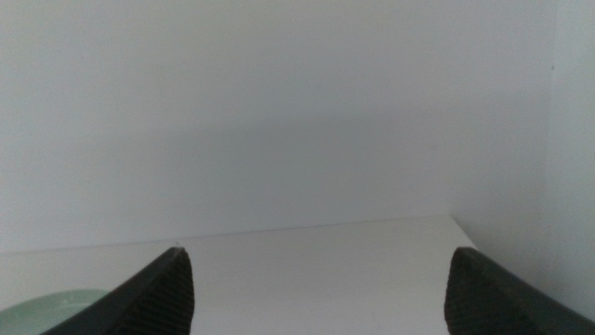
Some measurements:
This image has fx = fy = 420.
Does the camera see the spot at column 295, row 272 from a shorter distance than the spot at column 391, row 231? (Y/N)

Y.

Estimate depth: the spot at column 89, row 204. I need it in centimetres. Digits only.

64.8

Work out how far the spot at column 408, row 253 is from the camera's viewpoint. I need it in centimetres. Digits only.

57.4

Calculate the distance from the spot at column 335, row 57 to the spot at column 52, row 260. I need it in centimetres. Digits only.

49.5

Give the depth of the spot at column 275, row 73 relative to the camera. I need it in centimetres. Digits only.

60.1

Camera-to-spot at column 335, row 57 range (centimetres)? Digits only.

59.6

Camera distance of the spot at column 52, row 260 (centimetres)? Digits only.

60.2

